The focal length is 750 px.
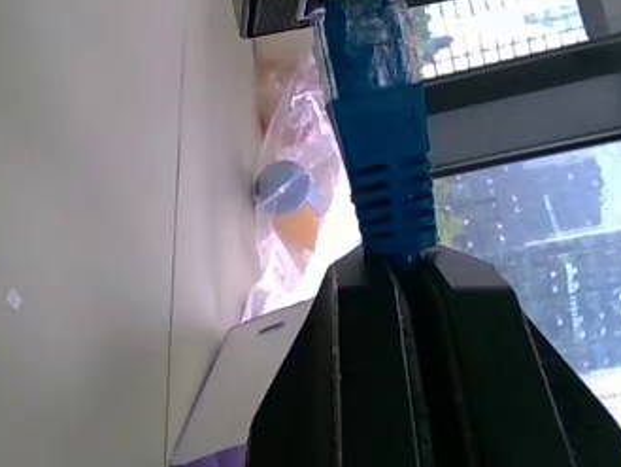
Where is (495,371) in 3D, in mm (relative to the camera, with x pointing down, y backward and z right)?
(12, -65, 16)

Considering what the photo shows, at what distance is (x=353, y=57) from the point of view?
3.36 inches

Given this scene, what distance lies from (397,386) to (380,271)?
22 millimetres

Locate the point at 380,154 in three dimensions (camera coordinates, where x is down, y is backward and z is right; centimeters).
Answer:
(-0.9, -8.8, 0.8)

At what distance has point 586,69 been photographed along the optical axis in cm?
97.5

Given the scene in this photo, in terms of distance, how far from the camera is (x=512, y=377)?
0.065 meters

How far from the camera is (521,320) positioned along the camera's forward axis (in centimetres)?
7.4

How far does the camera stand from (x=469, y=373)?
6.5 centimetres

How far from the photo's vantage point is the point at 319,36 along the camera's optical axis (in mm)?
87

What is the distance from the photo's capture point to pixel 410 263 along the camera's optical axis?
9.0cm

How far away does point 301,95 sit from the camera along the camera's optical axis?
1.787ft
